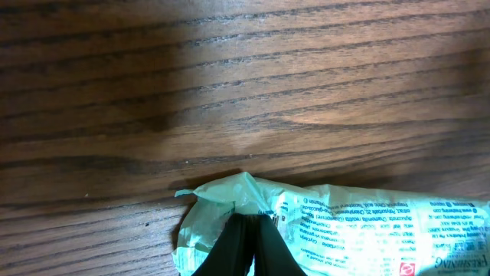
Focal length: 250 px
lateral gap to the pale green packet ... Right 4.3 centimeters.
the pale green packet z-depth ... 9.3 centimeters.
